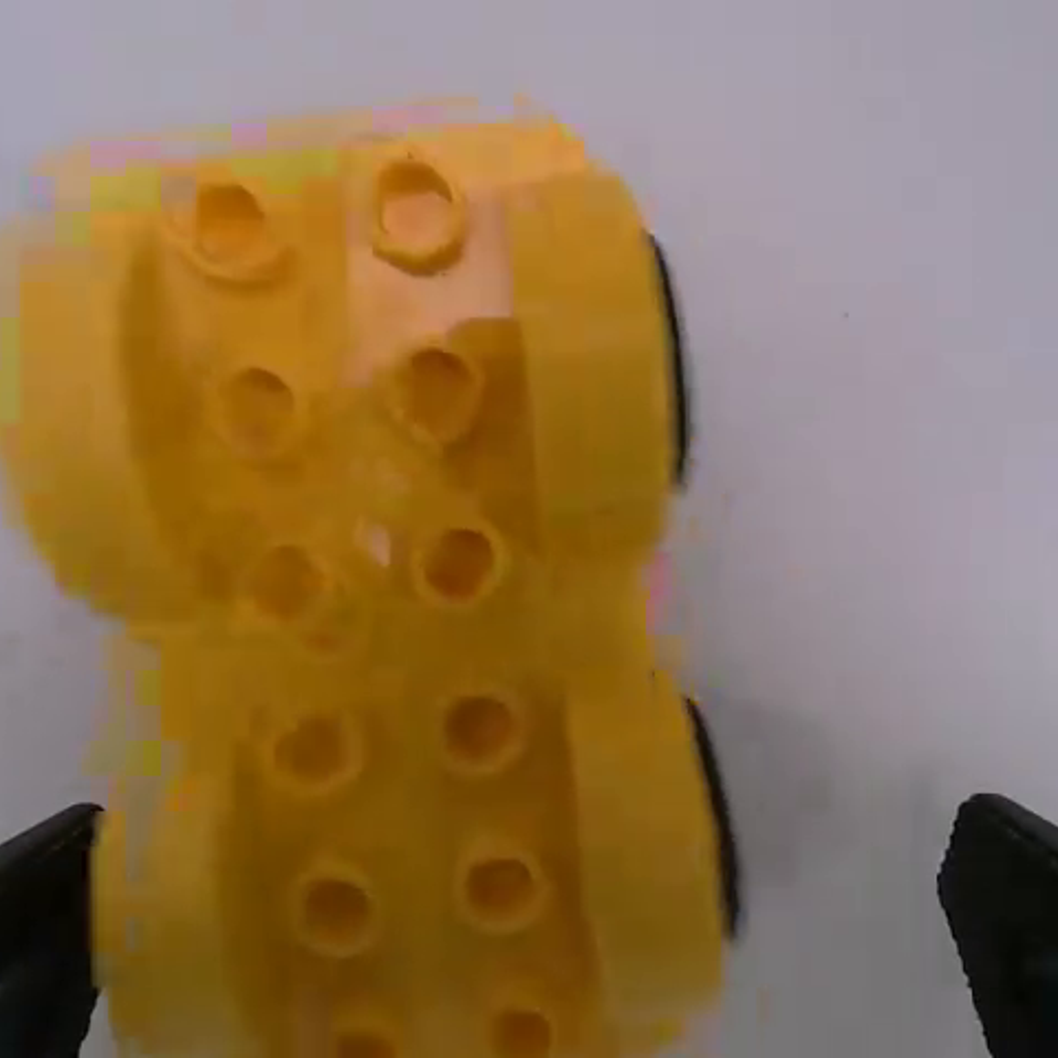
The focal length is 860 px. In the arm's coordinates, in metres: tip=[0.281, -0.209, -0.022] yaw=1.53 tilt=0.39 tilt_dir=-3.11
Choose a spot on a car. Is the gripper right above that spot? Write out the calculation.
Car: pixel (384, 706)
Spot straight below the gripper: (537, 849)
Offset right in the picture ≈ -0.013 m
Offset up in the picture ≈ 0.019 m
Picture right, in the arm's axes = (cos(yaw), sin(yaw)) = (cos(1.53), sin(1.53)) = (0.041, 0.999)
Picture up, in the arm's axes = (-sin(yaw), cos(yaw)) = (-0.999, 0.041)
Move = offset right × picture right + offset up × picture up = -0.013 × (0.041, 0.999) + 0.019 × (-0.999, 0.041) = (-0.020, -0.012) m
New position = tip + move = (0.281, -0.209) + (-0.020, -0.012) = (0.261, -0.221) m
Length of the move = √((-0.020)² + (-0.012)²) = 0.023 m
Lined up (within 0.02 m)? 0.023 ≥ 0.02, so no
